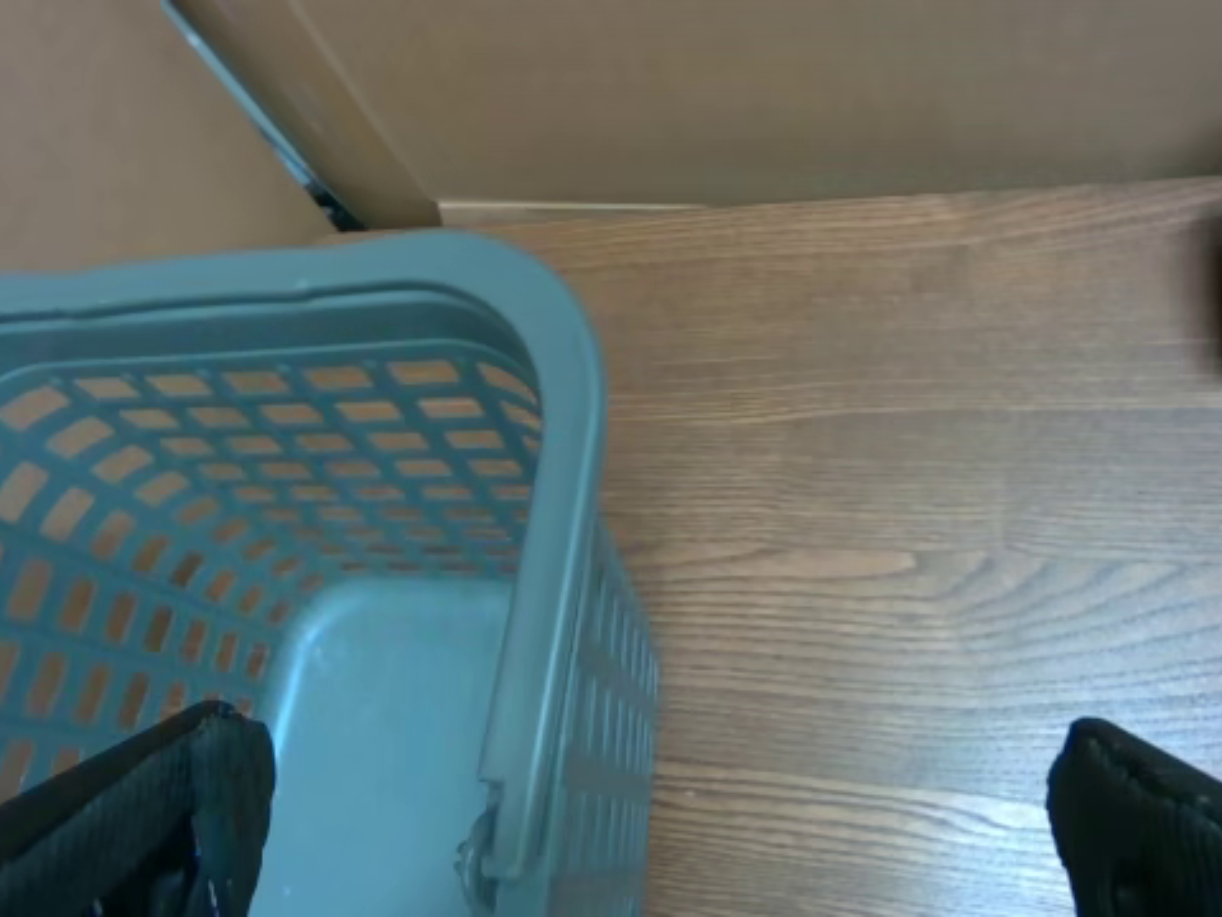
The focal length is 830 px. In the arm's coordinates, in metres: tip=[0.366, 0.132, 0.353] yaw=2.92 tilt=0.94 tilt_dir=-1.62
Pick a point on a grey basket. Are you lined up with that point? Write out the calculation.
Grey basket: at (199, 495)
Going straight down, the gripper lands at: (810, 850)
Gap right in the picture ≈ -0.275 m
Gap up in the picture ≈ 0.149 m
Picture right, in the arm's axes = (cos(yaw), sin(yaw)) = (cos(2.92), sin(2.92)) = (-0.976, 0.220)
Picture up, in the arm's axes = (-sin(yaw), cos(yaw)) = (-0.220, -0.976)
Move = gap right × picture right + gap up × picture up = -0.275 × (-0.976, 0.220) + 0.149 × (-0.220, -0.976) = (0.236, -0.206) m
Target = tip + move = (0.366, 0.132) + (0.236, -0.206) = (0.602, -0.074) m
Distance to move = √(0.236² + (-0.206)²) = 0.313 m
Lined up (within 0.02 m)? 0.313 ≥ 0.02, so no
